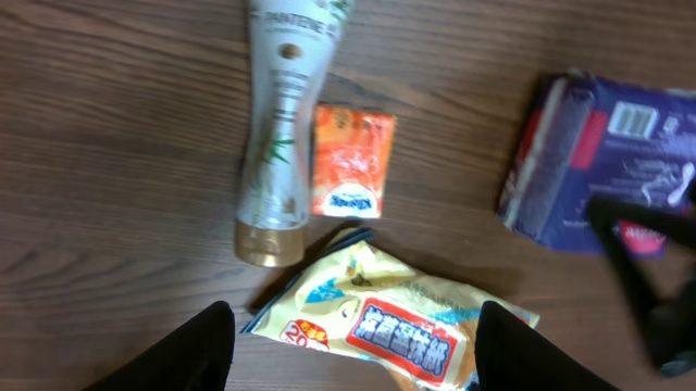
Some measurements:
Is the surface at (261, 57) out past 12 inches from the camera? No
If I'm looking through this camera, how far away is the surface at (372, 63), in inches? 9.4 inches
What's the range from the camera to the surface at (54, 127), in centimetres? 22.1 centimetres
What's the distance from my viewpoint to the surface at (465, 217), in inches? 11.8 inches
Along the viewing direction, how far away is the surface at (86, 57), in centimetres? 21.0 centimetres
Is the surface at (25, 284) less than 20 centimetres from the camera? No
